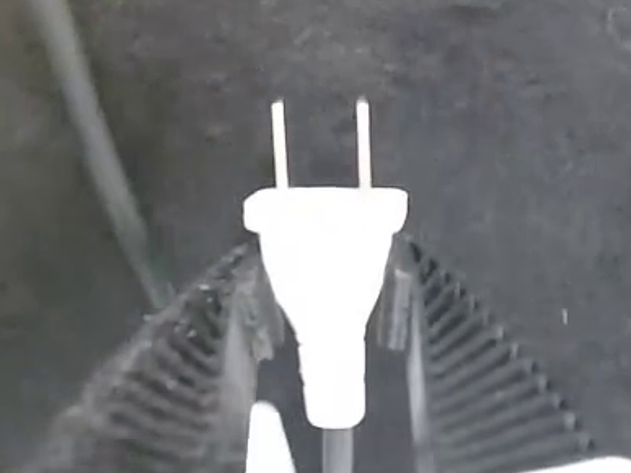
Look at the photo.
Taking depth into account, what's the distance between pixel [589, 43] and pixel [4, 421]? 12.7 cm
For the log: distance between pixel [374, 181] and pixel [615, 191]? 4.5 cm
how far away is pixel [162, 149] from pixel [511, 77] 6.3 cm
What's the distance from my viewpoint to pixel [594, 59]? 12.6 cm
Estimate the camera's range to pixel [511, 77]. 12.7 cm
